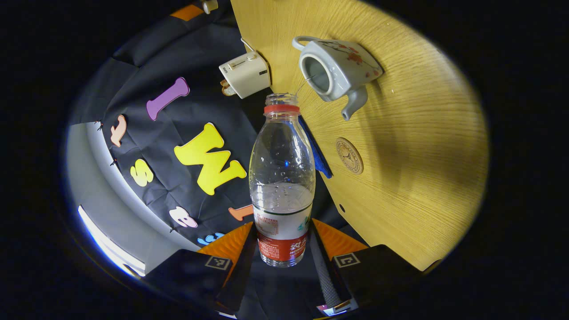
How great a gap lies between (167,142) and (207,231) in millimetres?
721

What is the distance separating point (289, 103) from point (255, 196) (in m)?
0.08

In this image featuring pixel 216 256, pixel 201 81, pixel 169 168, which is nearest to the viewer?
pixel 216 256

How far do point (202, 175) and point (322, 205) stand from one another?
651mm

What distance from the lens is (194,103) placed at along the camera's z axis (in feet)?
1.70

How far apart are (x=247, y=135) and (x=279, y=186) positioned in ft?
1.77

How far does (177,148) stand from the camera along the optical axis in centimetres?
57.6

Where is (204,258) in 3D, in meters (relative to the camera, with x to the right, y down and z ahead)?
(-0.051, 0.069, 0.060)

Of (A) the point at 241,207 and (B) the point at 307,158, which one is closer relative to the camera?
(B) the point at 307,158

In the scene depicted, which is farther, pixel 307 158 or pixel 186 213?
pixel 186 213

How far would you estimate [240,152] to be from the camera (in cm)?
60.7

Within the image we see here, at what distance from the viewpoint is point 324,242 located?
92 millimetres

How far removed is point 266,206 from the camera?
0.328ft

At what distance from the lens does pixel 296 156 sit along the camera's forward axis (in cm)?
9.8

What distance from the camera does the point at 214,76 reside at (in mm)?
495

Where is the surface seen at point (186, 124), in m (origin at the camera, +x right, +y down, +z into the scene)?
(-0.475, -0.214, 0.547)

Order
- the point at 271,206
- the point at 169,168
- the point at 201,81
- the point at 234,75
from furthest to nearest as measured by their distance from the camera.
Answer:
the point at 169,168
the point at 201,81
the point at 234,75
the point at 271,206

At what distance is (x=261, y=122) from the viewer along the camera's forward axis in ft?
1.91

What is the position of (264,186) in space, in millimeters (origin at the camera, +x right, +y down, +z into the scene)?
(-14, 18, 99)

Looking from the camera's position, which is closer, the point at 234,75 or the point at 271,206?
the point at 271,206

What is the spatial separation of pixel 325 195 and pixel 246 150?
471 mm

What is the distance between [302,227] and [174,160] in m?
0.79

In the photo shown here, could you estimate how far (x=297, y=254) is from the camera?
4.49 inches
